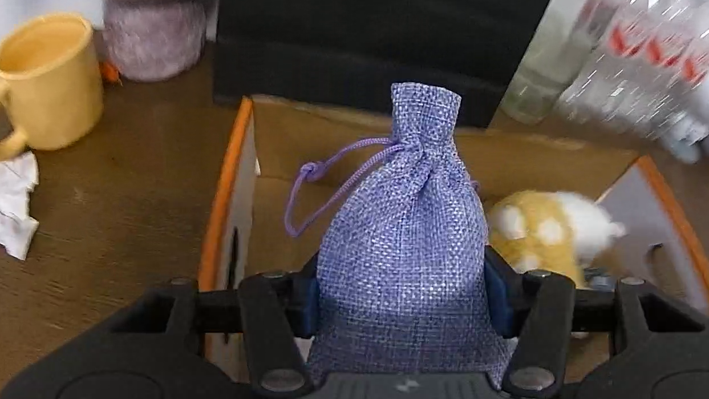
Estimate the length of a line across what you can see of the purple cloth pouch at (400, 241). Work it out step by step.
Physical span ~ 5.1 cm
Edge pixels: (319, 255), (487, 228)
Span in the image = sqrt((487 - 319)**2 + (255 - 228)**2) = 170 px
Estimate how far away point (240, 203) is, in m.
0.238
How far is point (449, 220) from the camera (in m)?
0.123
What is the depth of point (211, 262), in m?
0.173
